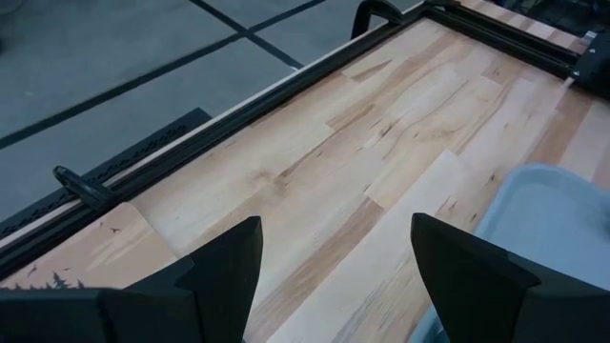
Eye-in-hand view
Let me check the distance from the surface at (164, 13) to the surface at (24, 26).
That's roughly 93.5 centimeters.
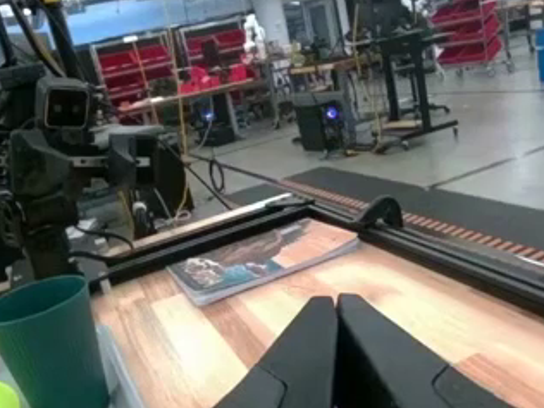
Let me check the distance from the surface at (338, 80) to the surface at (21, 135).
That's roughly 514.4 centimeters.
